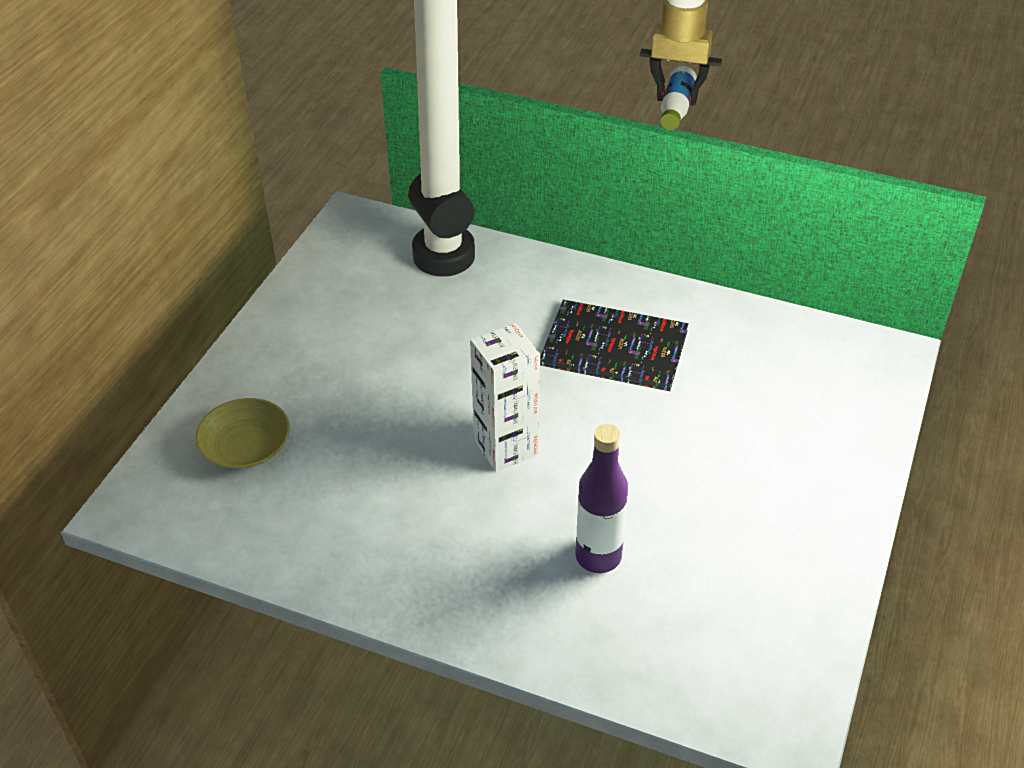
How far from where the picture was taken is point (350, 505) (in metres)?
1.711

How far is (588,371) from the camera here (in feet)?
6.146

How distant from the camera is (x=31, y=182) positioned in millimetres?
1684

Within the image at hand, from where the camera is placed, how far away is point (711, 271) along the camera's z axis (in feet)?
7.492

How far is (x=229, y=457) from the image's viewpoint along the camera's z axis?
1766 millimetres

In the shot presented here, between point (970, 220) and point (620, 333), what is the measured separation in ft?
1.949

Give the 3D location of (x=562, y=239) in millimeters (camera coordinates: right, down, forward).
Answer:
(93, -265, 2364)

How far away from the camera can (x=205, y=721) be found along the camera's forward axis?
7.667 feet

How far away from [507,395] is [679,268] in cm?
75.3

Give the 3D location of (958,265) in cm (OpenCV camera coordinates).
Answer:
(72.2, -19.2, 208.2)

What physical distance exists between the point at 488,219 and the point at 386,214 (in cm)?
30.3

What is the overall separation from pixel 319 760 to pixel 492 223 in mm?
1021

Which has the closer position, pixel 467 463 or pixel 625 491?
pixel 625 491

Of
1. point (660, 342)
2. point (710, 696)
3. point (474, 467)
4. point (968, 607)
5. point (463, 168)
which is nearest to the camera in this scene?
point (710, 696)

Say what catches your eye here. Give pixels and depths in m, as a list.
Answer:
- box [505, 396]: 1.655 m

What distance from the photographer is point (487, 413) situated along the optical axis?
1.693 metres

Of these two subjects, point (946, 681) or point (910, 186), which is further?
point (946, 681)

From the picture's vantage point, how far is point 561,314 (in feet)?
6.392
